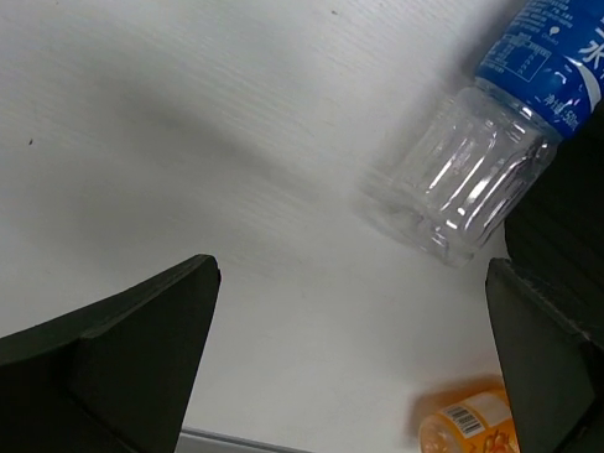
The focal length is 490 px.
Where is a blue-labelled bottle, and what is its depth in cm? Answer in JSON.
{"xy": [576, 35], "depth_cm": 23.4}
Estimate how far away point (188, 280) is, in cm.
12.7
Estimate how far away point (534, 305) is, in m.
0.11
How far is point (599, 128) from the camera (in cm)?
28.5
